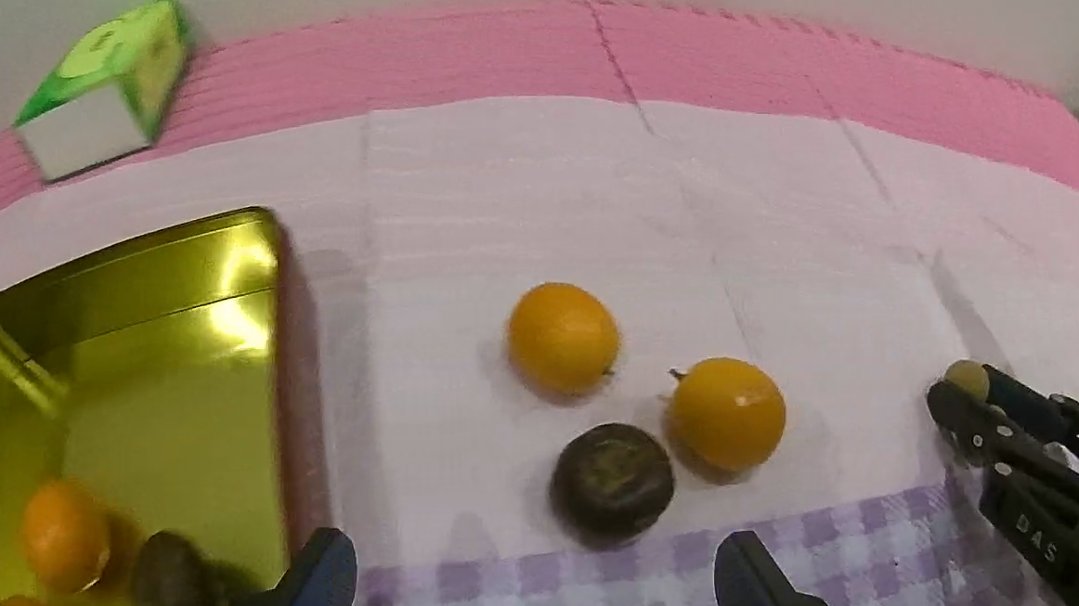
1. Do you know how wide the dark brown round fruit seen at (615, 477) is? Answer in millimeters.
Somewhere near 37 mm.
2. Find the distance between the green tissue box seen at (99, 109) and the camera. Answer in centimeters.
The green tissue box seen at (99, 109) sits about 24.3 cm away.
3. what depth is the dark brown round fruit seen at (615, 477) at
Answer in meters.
Estimated at 0.167 m.
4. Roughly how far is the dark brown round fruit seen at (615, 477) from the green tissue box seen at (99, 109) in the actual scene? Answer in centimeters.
Around 35.7 cm.
